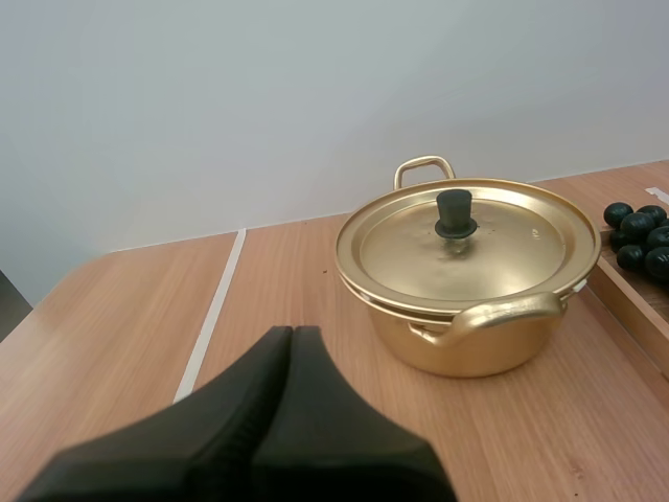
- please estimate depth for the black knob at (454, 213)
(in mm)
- ~261 mm
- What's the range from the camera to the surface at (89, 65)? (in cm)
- ~38.9 cm
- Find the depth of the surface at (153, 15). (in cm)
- ~36.7 cm
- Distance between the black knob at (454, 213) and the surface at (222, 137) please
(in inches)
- ~11.2 in
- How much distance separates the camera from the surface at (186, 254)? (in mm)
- ~474 mm
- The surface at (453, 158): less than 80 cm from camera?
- yep
